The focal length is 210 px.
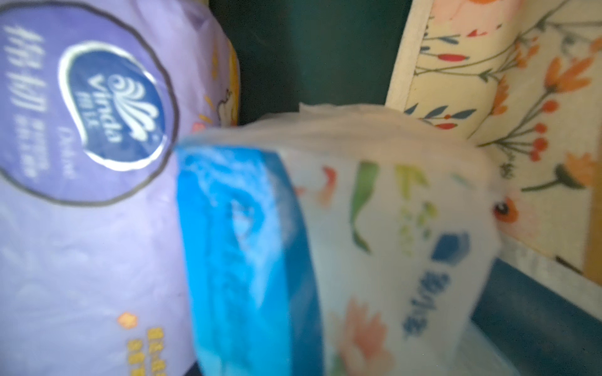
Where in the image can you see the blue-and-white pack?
[293, 243]

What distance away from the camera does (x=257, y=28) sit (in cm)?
10.5

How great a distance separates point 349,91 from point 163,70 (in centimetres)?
9.1

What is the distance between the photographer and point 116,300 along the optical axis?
0.061 meters

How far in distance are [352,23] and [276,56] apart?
43mm

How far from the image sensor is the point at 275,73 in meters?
0.111

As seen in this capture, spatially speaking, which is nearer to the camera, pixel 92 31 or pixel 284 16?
pixel 92 31

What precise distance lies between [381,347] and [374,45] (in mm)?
125

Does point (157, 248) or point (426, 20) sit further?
point (426, 20)

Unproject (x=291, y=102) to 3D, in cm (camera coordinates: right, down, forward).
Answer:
(-0.5, -4.0, 11.5)

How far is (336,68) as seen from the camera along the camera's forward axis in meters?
0.114

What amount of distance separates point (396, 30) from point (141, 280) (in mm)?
149

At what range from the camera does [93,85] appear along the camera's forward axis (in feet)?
0.166

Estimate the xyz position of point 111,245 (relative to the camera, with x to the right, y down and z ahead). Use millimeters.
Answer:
(-52, 16, 58)

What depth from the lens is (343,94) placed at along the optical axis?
11.7 centimetres

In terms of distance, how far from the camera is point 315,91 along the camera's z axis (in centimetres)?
11.5

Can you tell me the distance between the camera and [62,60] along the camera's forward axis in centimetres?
4.8
